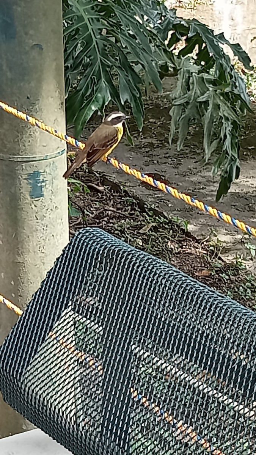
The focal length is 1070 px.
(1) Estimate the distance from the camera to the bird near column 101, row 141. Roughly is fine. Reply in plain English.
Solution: The distance between the camera and the bird near column 101, row 141 comes out to 7 feet.
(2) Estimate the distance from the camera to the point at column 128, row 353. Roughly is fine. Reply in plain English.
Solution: The distance between the camera and the point at column 128, row 353 comes out to 4 feet.
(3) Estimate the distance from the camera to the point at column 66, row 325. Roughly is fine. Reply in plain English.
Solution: The distance between the camera and the point at column 66, row 325 comes out to 5 feet.
